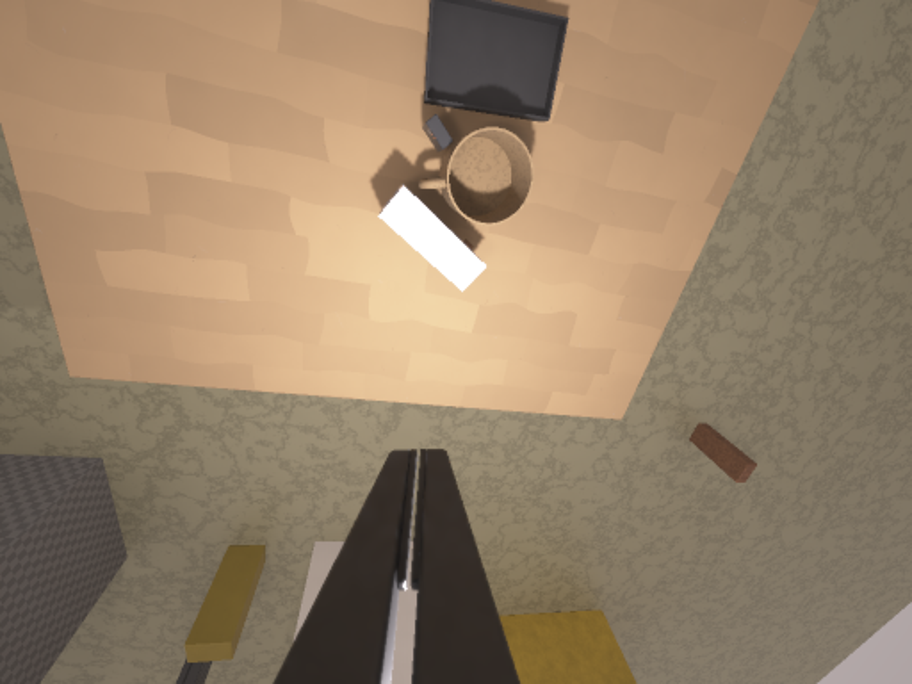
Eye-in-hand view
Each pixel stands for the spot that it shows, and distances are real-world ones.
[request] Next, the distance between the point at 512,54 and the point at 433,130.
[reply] 0.137 metres.
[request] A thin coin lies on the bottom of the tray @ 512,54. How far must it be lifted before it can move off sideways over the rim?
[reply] 0.018 metres.
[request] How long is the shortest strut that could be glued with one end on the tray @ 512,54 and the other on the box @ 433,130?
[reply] 0.015 metres.
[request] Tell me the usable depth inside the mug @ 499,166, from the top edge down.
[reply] 0.074 metres.
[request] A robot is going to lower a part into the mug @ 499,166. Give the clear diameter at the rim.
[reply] 0.092 metres.
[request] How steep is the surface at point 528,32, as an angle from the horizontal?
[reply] 0°.
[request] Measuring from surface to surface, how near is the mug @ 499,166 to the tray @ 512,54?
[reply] 0.023 metres.
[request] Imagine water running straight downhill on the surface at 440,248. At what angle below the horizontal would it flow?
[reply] 0°.
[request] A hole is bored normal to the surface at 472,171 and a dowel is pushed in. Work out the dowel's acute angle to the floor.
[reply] 90°.
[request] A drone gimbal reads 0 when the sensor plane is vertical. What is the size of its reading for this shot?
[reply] 63°.
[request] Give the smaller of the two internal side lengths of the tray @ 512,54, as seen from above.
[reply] 0.090 metres.
